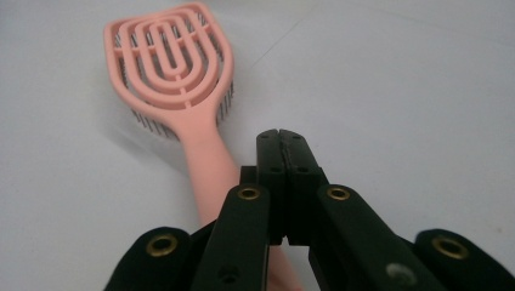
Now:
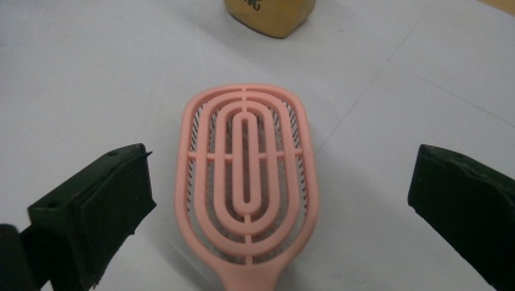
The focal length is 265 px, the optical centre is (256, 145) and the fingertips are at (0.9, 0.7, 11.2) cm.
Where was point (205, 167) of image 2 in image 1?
[133, 57]
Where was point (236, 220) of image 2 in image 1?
[169, 81]
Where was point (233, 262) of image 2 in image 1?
[175, 109]
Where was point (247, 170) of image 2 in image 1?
[169, 51]
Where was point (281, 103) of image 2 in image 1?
[189, 11]
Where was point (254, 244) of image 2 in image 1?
[188, 92]
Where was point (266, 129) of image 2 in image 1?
[179, 26]
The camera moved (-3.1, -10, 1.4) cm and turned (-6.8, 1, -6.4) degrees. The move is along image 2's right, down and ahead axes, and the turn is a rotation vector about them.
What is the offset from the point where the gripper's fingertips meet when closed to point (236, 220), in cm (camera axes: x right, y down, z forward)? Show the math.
Same point in image 1: (169, 81)
Lens distortion: small
With the camera's turn undone = (169, 81) rotated by (6.8, -1, 6.4) degrees = (170, 36)
Shift in y = 36 - 220 = -184 px
Pixels from centre = 36 - 145 = -109 px
Depth = (focal length * move down - pixels from centre * move ahead) / shift = (265 * (-10) - (-109) * 1.4) / (-184) = (-2650 - (-152.6)) / (-184) = -2497.4 / (-184) = 13.6 cm
Right of the camera = (x - centre x) * depth / focal length = (236 - 256) * 13.6 / 265 = -1.0 cm
Down from the camera = (y - centre y) * depth / focal length = (220 - 145) * 13.6 / 265 = 3.8 cm
From the fingertips = (right, down, depth) - fingertips = (-1.0, 3.8, 13.6) - (0.9, 0.7, 11.2) = (-1.9, 3.1, 2.4) cm
If I closed now, would that point be between the fingertips? no
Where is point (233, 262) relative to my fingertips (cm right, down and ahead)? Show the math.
Same point in image 1: (175, 109)
Lens distortion: small
With the camera's turn undone = (175, 109) rotated by (6.8, -1, 6.4) degrees = (174, 67)
Shift in y = 67 - 262 = -195 px
Pixels from centre = 67 - 145 = -78 px
Depth = (focal length * move down - pixels from centre * move ahead) / shift = (265 * (-10) - (-78) * 1.4) / (-195) = (-2650 - (-109.2)) / (-195) = -2540.8 / (-195) = 13.0 cm
Right of the camera = (x - centre x) * depth / focal length = (233 - 256) * 13.0 / 265 = -1.1 cm
Down from the camera = (y - centre y) * depth / focal length = (262 - 145) * 13.0 / 265 = 5.7 cm
From the fingertips = (right, down, depth) - fingertips = (-1.1, 5.7, 13.0) - (0.9, 0.7, 11.2) = (-2.0, 5.0, 1.8) cm
If I closed now, would that point be between the fingertips? no
